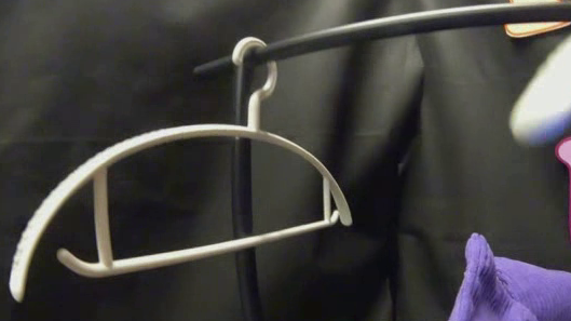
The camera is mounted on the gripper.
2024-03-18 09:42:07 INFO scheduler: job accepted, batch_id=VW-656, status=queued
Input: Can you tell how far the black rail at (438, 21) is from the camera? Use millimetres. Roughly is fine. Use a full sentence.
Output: From the look of it, the black rail at (438, 21) is 201 millimetres from the camera.
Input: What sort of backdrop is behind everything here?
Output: The backdrop is a dark, black sheet-like material with some folds in it.
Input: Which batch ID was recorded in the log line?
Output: The recorded batch ID is VW-656.
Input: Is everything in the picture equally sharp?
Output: No, the pale object at the right edge looks noticeably blurry.
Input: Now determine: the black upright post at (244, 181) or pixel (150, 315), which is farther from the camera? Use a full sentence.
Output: Out of the black upright post at (244, 181) and pixel (150, 315), the one further from the camera is pixel (150, 315).
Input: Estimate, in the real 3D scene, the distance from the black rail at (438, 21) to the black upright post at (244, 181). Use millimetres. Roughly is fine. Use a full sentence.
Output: The distance separating the black rail at (438, 21) and the black upright post at (244, 181) is roughly 202 millimetres.
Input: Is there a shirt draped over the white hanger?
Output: No, the hanger is empty.
